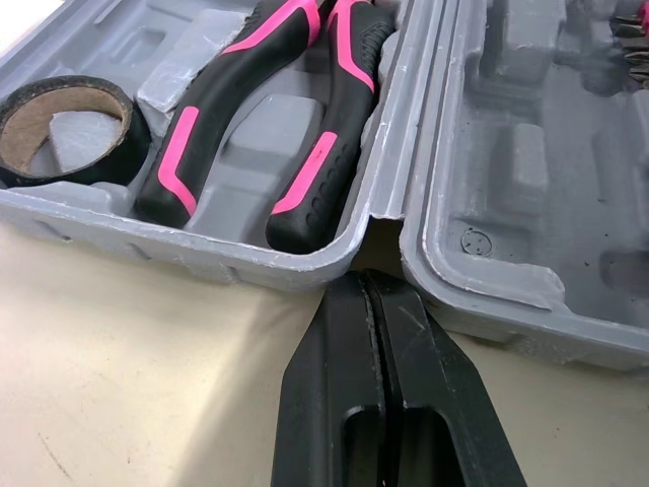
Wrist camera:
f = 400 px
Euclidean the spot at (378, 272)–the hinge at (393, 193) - 0.018 m
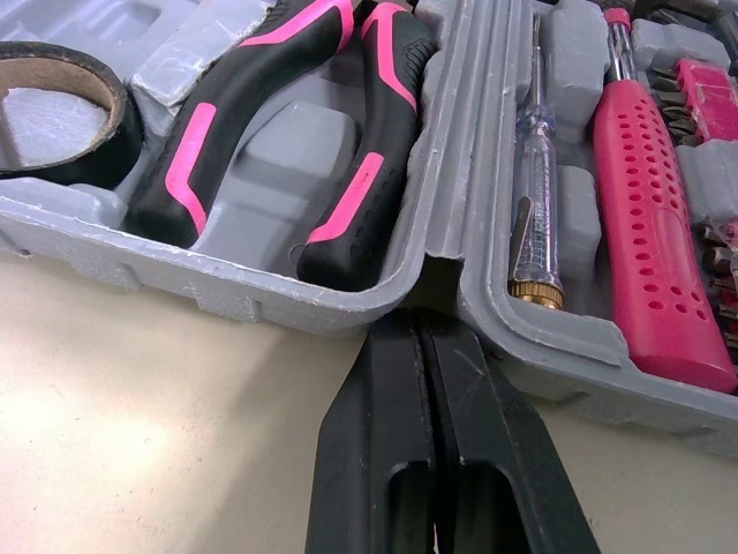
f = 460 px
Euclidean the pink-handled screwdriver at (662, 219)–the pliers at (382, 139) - 0.070 m
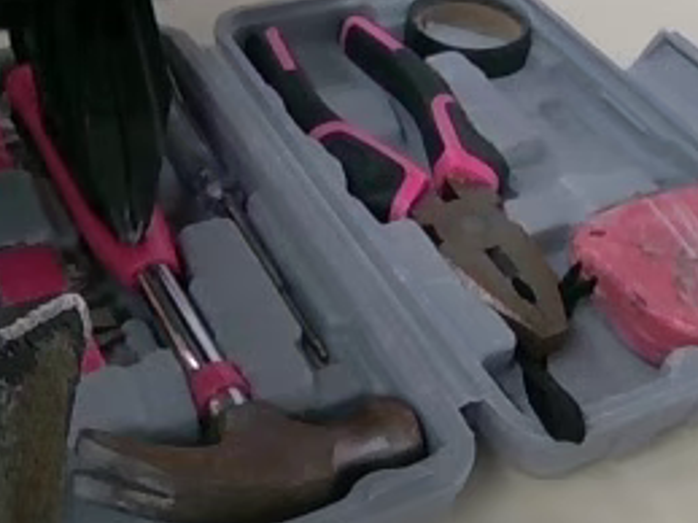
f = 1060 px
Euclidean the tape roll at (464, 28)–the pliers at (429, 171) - 0.085 m
